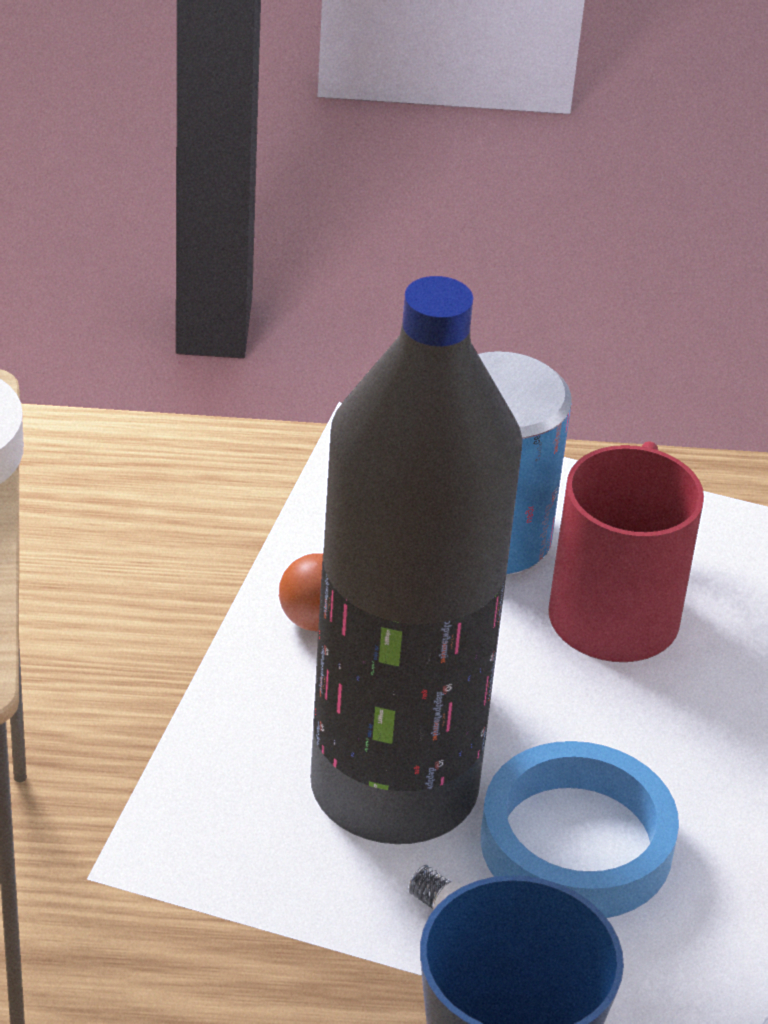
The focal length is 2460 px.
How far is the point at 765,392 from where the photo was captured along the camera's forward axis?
2.871 metres

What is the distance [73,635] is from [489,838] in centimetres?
26.8

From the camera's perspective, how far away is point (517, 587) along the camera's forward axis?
4.565ft

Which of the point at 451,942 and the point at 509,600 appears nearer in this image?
the point at 451,942

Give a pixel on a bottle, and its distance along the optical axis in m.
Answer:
[413,578], 1.122 m

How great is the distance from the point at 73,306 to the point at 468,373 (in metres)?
1.885

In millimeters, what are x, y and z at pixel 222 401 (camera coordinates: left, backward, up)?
(183, -2800, 126)

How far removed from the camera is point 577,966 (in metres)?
1.109

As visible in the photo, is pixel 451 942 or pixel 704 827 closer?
pixel 451 942

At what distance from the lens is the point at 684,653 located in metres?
1.359

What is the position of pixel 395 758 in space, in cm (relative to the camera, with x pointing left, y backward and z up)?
(-0.6, -120.2, -12.0)

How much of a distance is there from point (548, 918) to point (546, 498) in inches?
12.69

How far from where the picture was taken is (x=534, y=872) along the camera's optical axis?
1204 mm

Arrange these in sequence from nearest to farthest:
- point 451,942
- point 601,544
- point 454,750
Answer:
point 451,942
point 454,750
point 601,544

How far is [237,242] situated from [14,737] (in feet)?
5.133

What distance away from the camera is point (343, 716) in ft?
3.935

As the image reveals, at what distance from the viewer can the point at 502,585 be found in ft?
3.820

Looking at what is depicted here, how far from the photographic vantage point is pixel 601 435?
9.167 ft
